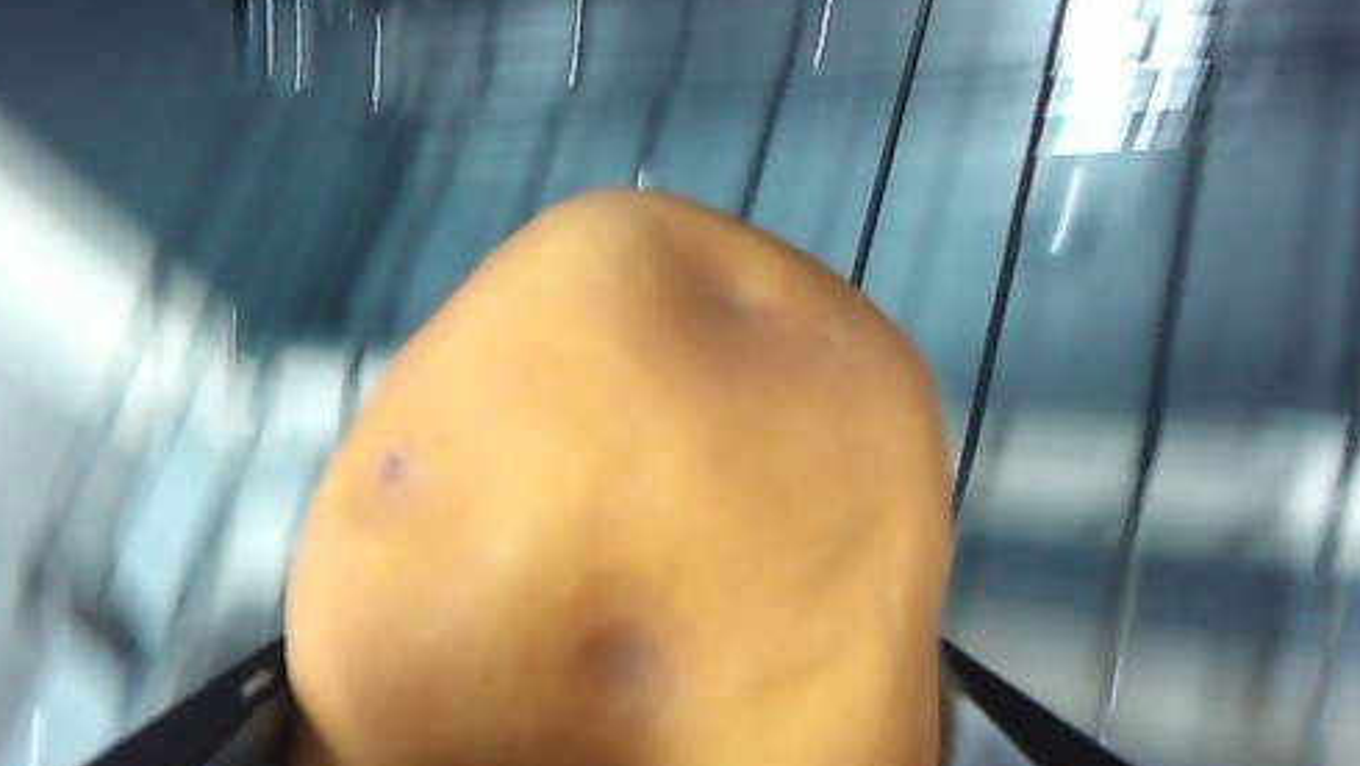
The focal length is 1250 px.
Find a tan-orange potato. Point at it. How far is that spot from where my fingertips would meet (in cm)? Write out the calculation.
Where the fingertips would meet: at (607, 668), depth: about 13.4 cm
Tan-orange potato: at (625, 556), depth: about 8.9 cm
Ahead = object depth - fingertip depth = 8.9 - 13.4 = -4.5 cm
Right of the fingertips: about 0.1 cm
Down from the fingertips: about -1.7 cm
Distance = sqrt(ahead^2 + right^2 + down^2) = sqrt((-4.5)^2 + 0.1^2 + (-1.7)^2) = 4.8 cm
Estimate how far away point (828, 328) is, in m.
0.102
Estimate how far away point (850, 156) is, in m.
0.285
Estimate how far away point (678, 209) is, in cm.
10.7
